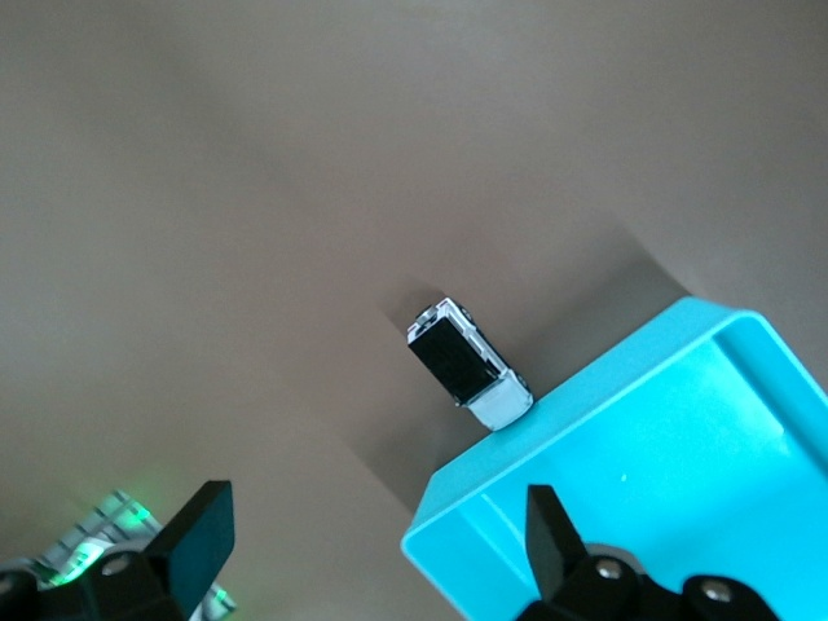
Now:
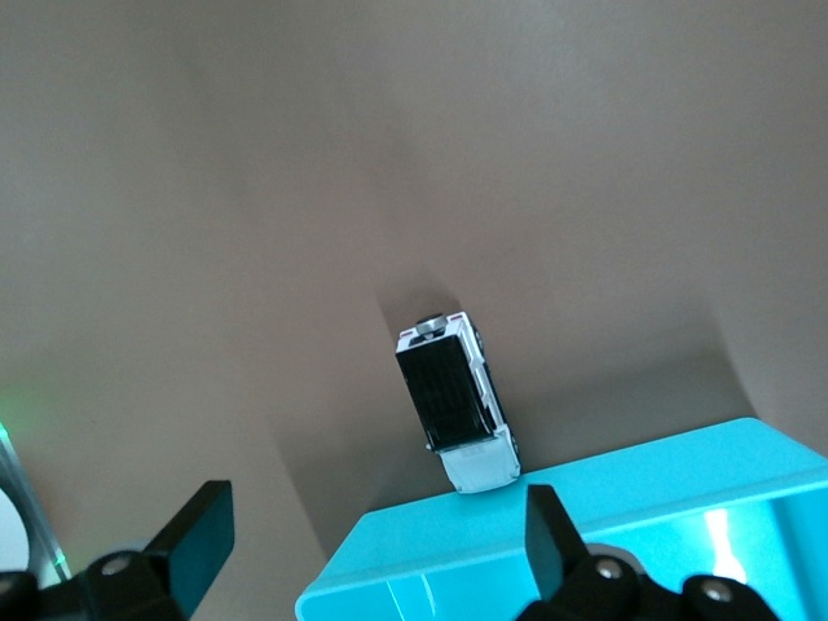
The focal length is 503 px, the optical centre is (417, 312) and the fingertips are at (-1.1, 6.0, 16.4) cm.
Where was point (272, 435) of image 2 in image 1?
[343, 440]
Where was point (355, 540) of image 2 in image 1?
[430, 492]
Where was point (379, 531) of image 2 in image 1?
[446, 479]
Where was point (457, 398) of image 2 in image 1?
[462, 361]
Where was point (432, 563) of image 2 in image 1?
[486, 480]
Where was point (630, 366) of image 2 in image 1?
[584, 292]
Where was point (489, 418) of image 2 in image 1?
[492, 367]
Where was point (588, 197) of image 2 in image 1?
[507, 180]
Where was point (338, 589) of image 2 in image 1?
[426, 523]
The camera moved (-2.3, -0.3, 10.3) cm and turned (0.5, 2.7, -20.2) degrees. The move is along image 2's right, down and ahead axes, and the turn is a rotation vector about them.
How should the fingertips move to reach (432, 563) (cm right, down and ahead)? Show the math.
In image 1: (486, 480)
Lens distortion: small
Without the rotation = (486, 480) rotated by (-0.5, -2.7, 20.2) degrees = (400, 494)
Parallax in y = 494 - 563 = -69 px
Pixels from centre = 494 - 312 = 182 px
Depth = (focal length * move down - pixels from centre * move ahead) / parallax = (503 * (-0.3) - 182 * 10.3) / (-69) = (-150.9 - 1874.6) / (-69) = -2025.5 / (-69) = 29.4 cm
Right of the camera: about 0.9 cm
Down from the camera: about 14.9 cm
From the fingertips = (right, down, depth) - fingertips = (0.9, 14.9, 29.4) - (-1.1, 6.0, 16.4) = (2.0, 8.9, 13.0) cm
Between the fingers? no
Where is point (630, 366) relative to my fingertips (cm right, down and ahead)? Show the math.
In image 1: (584, 292)
Lens distortion: small
Without the rotation = (584, 292) rotated by (-0.5, -2.7, 20.2) degrees = (555, 351)
Parallax in x = 555 - 630 = -75 px
Pixels from centre = 555 - 417 = 138 px
Depth = (focal length * move right - pixels from centre * move ahead) / parallax = (503 * (-2.3) - 138 * 10.3) / (-75) = (-1156.9 - 1421.4) / (-75) = -2578.3 / (-75) = 34.4 cm
Right of the camera = (x - centre x) * depth / focal length = (630 - 417) * 34.4 / 503 = 14.6 cm
Down from the camera = (y - centre y) * depth / focal length = (366 - 312) * 34.4 / 503 = 3.7 cm
From the fingertips = (right, down, depth) - fingertips = (14.6, 3.7, 34.4) - (-1.1, 6.0, 16.4) = (15.7, -2.3, 18.0) cm
Between the fingers? no
